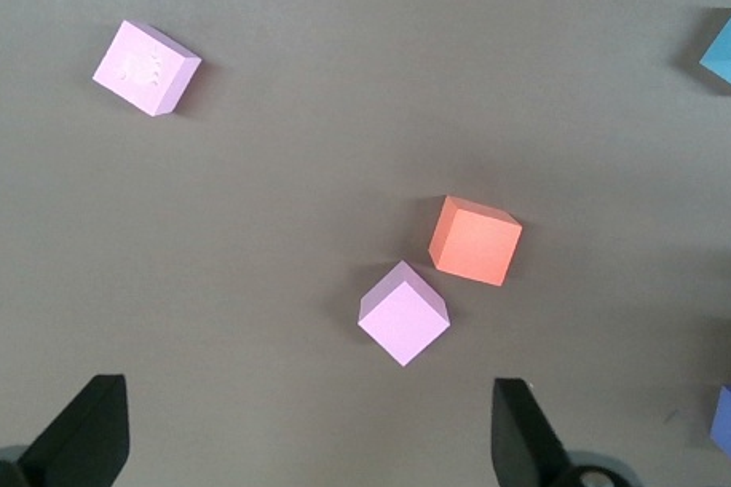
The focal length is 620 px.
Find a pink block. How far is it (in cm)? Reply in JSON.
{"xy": [146, 67], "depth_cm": 53.7}
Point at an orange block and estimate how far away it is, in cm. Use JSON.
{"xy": [476, 237], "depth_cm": 55.5}
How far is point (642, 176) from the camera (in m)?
0.604
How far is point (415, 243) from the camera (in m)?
0.621
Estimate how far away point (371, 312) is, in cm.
56.9
